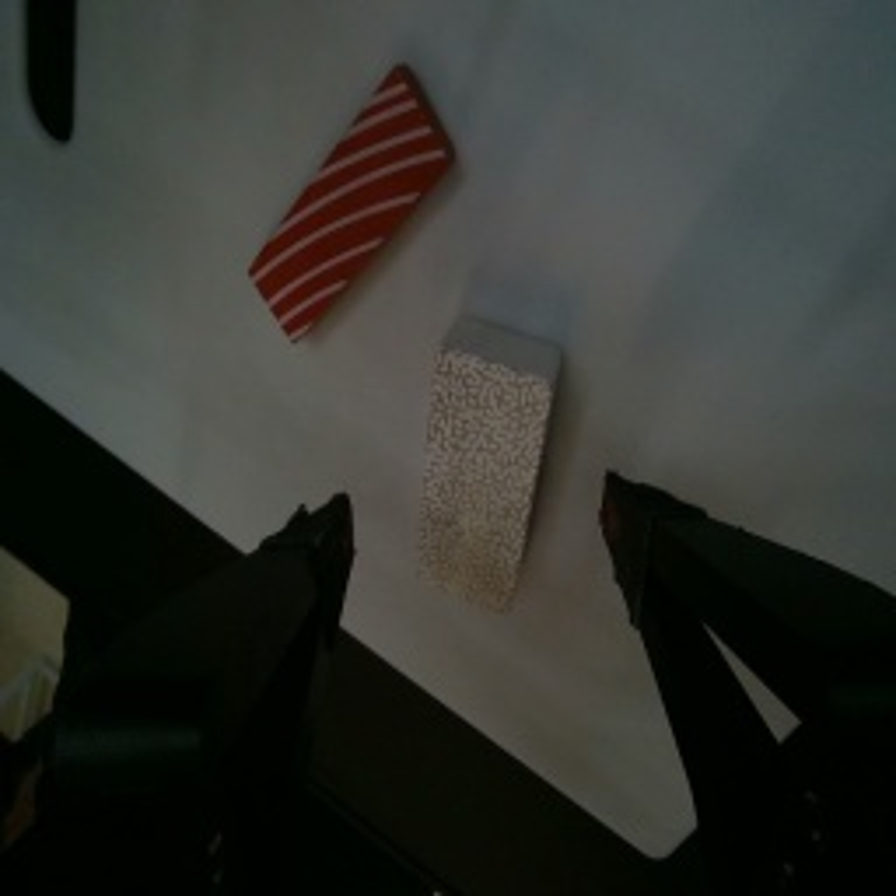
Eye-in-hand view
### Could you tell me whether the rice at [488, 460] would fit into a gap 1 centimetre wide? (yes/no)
no

